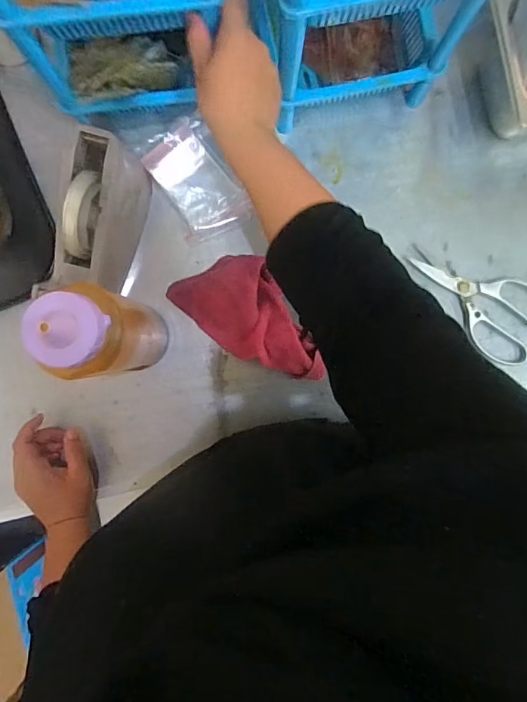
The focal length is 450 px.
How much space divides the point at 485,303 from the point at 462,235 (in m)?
0.091

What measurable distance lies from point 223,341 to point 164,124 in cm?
27.7

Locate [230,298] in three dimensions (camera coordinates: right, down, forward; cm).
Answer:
(-3.8, -6.0, 51.6)

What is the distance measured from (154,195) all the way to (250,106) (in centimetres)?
20.9

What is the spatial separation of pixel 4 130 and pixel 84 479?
43.8 cm

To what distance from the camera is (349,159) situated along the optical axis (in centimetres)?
56.7

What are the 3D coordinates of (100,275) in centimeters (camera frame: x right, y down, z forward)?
(-18.6, -8.6, 51.1)

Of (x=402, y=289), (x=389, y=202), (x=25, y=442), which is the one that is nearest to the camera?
(x=402, y=289)

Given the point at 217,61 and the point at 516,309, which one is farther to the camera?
the point at 516,309

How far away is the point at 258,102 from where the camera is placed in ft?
1.303

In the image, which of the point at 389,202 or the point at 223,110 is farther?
the point at 389,202

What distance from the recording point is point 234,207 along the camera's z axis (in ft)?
1.825

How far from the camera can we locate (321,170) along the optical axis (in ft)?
1.873

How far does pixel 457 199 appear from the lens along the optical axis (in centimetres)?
56.6

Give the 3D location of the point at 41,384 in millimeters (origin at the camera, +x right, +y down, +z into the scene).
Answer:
(-279, 42, 566)

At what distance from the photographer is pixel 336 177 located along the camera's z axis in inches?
22.32

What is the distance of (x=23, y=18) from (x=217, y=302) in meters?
0.305

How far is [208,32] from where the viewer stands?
398mm

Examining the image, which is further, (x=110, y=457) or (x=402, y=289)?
(x=110, y=457)

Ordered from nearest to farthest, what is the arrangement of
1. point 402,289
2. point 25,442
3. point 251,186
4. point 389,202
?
point 402,289, point 251,186, point 25,442, point 389,202

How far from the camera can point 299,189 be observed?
40.6 cm

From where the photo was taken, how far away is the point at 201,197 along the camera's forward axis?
0.548 m

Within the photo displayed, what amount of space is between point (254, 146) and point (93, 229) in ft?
0.668
